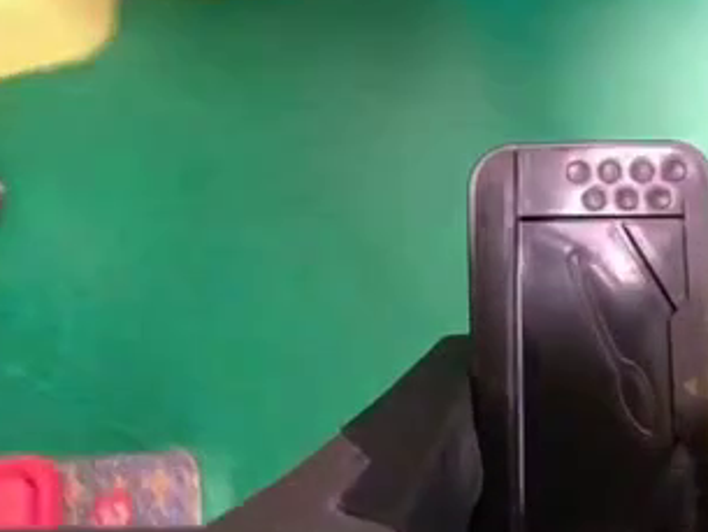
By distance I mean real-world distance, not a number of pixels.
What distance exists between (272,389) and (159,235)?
85mm

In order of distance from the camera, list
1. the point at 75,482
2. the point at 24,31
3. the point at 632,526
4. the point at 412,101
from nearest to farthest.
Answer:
the point at 632,526, the point at 75,482, the point at 412,101, the point at 24,31

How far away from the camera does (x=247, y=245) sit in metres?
0.326

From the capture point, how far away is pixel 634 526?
81mm

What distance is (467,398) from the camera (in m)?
0.086

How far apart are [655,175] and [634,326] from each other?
0.019m

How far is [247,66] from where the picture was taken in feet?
1.133

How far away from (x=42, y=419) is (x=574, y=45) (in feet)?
0.873

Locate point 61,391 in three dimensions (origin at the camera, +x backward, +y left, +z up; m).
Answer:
(-0.341, 0.117, -0.051)

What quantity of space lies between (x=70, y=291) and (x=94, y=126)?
0.245 ft

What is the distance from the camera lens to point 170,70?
1.176 feet

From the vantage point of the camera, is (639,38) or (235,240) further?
(235,240)

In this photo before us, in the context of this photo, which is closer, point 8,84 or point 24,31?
point 24,31

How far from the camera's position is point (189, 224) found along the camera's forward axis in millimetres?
338

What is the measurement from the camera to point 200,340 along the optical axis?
32.5 cm

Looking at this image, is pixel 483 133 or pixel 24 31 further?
pixel 24 31

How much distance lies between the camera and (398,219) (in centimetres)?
30.6

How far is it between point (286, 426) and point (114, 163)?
142mm

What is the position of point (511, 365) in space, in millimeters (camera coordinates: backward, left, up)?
(-89, -19, -12)

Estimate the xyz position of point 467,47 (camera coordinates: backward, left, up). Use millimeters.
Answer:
(-311, -48, 92)

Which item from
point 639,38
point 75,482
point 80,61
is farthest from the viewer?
point 80,61

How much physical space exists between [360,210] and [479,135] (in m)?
0.057

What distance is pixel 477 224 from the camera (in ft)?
0.306
